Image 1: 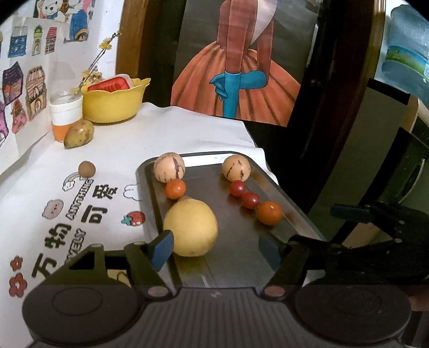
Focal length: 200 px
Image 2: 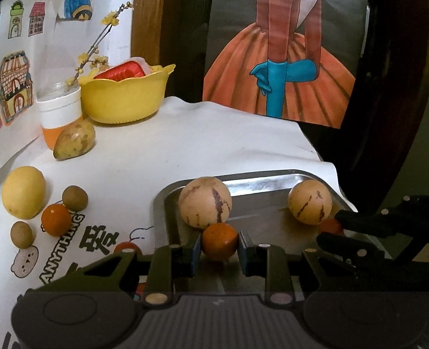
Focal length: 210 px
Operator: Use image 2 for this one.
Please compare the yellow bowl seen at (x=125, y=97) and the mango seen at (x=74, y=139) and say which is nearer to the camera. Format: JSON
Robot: {"result": "mango"}
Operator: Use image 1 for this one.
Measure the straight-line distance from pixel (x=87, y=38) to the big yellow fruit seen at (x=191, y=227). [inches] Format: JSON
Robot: {"result_in": 23.0}
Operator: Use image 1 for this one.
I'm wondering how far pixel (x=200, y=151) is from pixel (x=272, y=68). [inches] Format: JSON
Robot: {"result_in": 25.8}
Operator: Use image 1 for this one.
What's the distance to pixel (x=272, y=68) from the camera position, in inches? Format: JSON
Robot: {"result_in": 29.9}
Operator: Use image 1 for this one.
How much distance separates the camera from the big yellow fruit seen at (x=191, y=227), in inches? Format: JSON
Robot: {"result_in": 7.1}
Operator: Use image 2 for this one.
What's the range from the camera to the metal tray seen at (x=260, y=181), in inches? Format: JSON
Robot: {"result_in": 9.6}
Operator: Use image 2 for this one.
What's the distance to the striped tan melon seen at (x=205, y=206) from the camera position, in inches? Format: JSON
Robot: {"result_in": 6.7}
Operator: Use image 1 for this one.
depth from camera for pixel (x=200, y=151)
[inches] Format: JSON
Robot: {"result_in": 15.5}
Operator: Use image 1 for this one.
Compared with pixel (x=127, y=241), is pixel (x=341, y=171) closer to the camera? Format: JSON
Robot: {"result": false}
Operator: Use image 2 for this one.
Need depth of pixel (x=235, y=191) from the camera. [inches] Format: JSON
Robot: {"result_in": 9.2}
